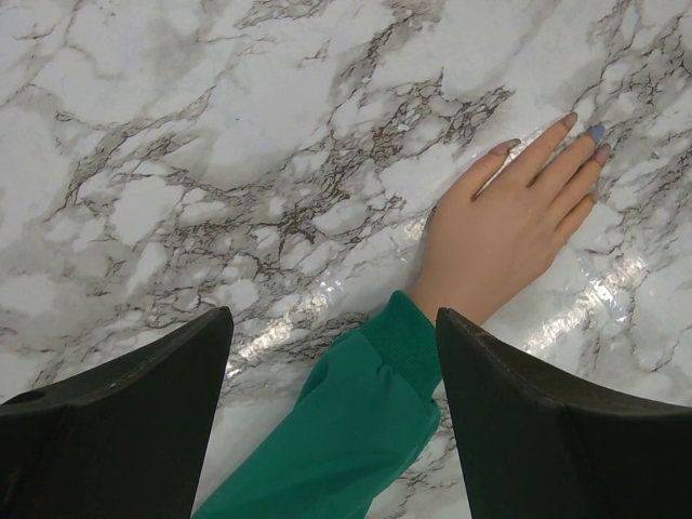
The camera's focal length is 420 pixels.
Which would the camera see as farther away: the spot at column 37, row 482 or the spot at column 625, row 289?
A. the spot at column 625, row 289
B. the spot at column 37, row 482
A
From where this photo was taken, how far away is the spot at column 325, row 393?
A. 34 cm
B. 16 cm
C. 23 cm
C
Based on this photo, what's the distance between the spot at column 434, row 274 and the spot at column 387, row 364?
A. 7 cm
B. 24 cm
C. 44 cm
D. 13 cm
A
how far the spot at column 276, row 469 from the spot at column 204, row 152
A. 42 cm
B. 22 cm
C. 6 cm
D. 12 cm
B
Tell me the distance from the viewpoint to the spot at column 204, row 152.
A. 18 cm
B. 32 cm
B
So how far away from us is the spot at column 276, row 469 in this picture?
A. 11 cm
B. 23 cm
B
